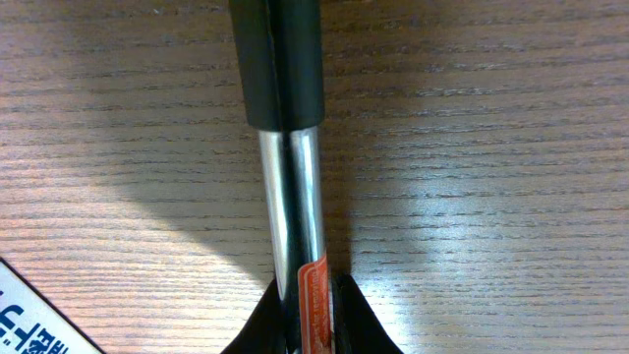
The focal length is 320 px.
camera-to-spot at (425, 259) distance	95 mm.
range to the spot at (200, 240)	95 mm.
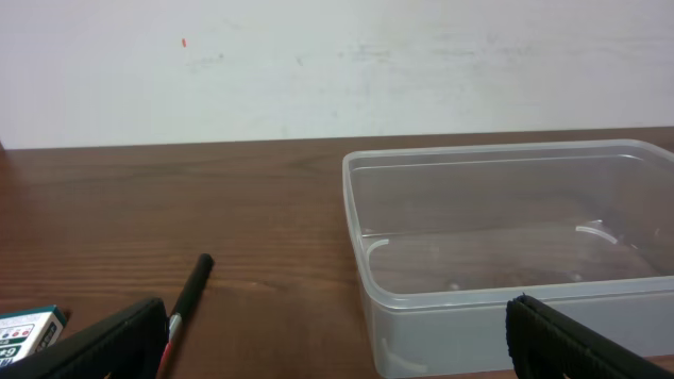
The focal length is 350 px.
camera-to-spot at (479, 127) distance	626 mm.
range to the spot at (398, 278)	333 mm.
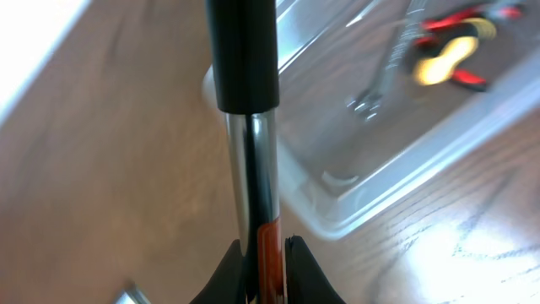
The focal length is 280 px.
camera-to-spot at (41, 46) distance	420 mm.
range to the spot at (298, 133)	327 mm.
